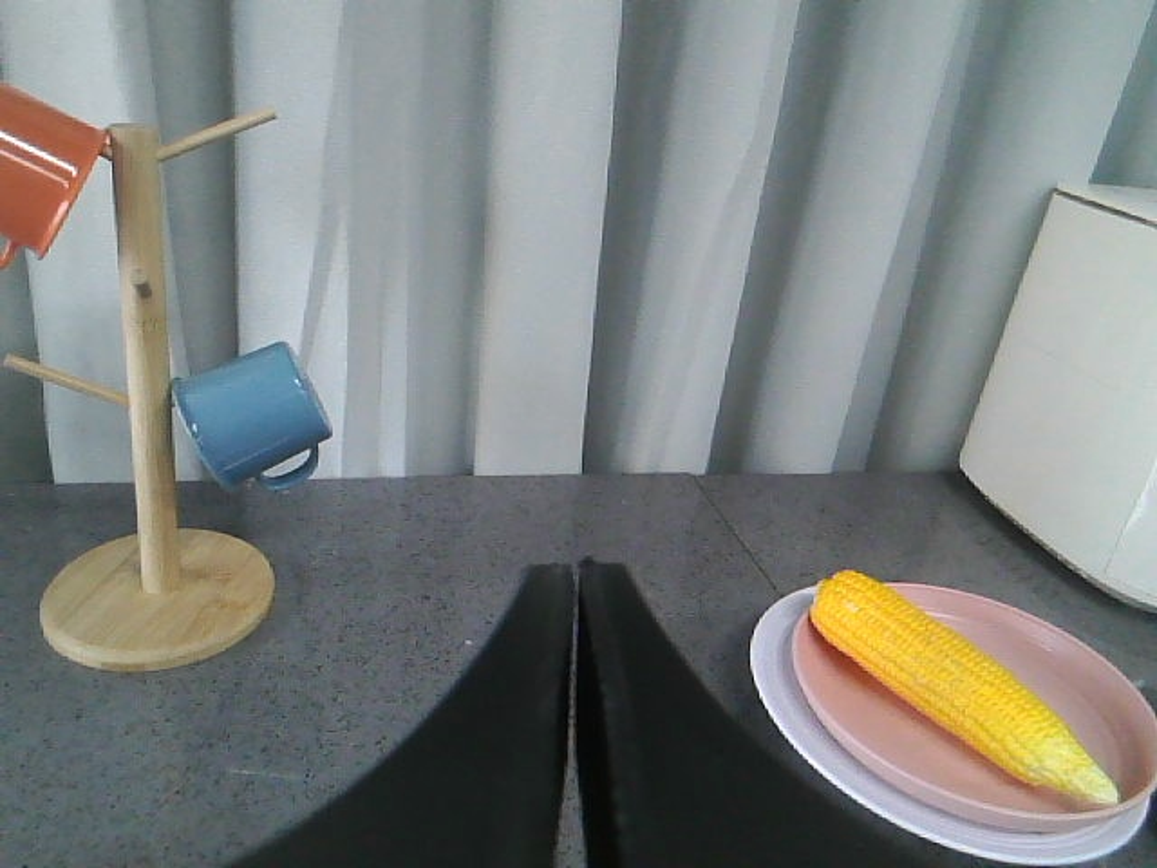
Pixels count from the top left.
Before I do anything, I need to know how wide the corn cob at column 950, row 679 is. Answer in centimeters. Just about 5.0 centimeters.
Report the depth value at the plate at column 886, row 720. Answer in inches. Looks like 20.4 inches.
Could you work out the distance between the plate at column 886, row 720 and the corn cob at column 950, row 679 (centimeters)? Around 4.4 centimeters.
